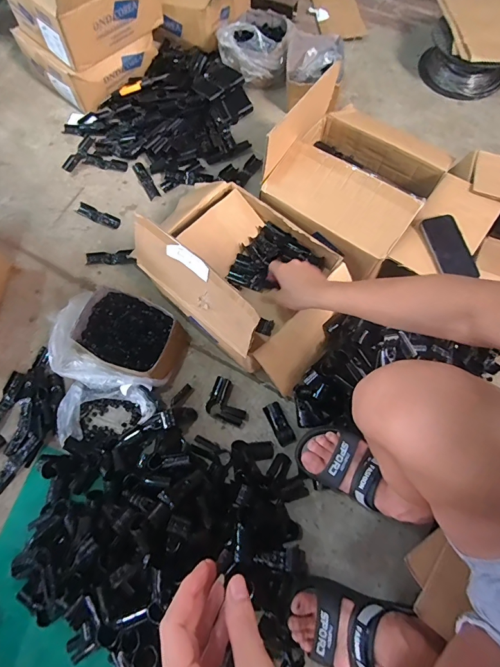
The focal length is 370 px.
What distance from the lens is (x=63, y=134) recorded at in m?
1.01

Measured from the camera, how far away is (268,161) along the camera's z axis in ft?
2.54

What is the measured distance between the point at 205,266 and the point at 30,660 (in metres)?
0.74

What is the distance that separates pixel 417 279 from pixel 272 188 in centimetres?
42.0

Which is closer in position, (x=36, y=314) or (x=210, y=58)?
(x=36, y=314)

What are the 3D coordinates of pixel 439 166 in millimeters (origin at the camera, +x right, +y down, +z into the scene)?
(415, -371, 814)

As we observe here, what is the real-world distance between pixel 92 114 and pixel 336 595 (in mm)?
1305

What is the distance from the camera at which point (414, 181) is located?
0.87 meters

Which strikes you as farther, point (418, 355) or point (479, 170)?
point (479, 170)

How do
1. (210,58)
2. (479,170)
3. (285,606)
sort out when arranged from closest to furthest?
(285,606) < (479,170) < (210,58)

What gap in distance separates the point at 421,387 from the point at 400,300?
0.17 m

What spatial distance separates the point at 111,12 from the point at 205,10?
0.28 metres

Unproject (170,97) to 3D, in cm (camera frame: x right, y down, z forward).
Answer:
(-22.2, -65.8, 97.8)

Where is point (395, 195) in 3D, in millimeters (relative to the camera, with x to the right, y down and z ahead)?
(288, -278, 737)

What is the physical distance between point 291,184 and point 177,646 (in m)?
0.76

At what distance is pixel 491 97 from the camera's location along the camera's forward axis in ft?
3.48

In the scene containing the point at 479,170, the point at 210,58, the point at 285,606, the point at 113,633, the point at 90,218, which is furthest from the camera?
the point at 210,58

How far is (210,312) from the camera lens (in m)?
0.67

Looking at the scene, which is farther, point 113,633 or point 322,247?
point 322,247

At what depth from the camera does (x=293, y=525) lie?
692mm

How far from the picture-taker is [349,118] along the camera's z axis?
0.85 meters

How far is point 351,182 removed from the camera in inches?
29.81

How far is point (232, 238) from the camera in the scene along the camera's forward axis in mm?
799
